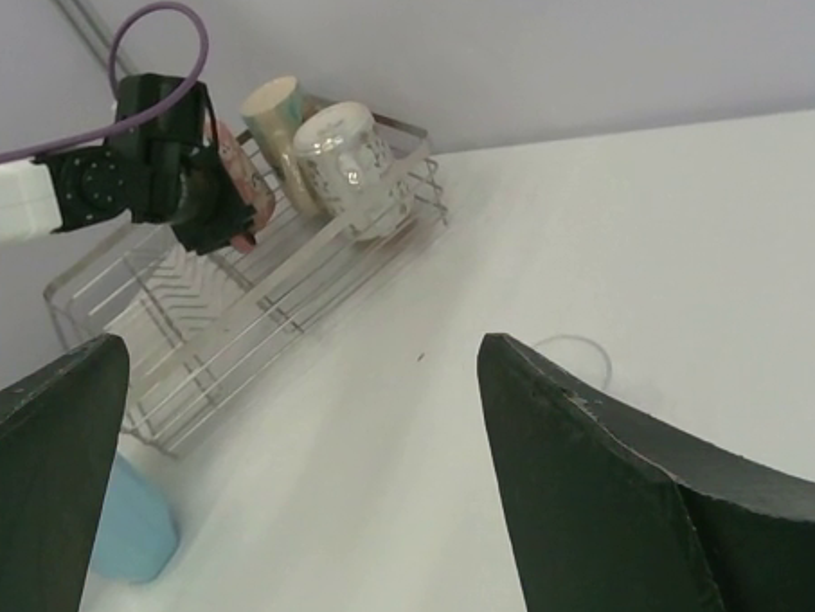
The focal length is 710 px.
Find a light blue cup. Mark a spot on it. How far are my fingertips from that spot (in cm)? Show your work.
Where the fingertips would meet: at (300, 348), depth ≈ 14.9 cm
Light blue cup: at (135, 542), depth ≈ 54.6 cm
Forward = object depth − fingertip depth = 54.6 − 14.9 = 39.7 cm
Right of the fingertips ≈ -13.8 cm
Down from the fingertips ≈ 20.6 cm
Straight-line distance = √(forward² + right² + down²) = √(39.7² + (-13.8)² + 20.6²) = 46.8 cm
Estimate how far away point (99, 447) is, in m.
0.13
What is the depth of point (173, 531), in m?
0.59
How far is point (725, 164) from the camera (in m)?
0.61
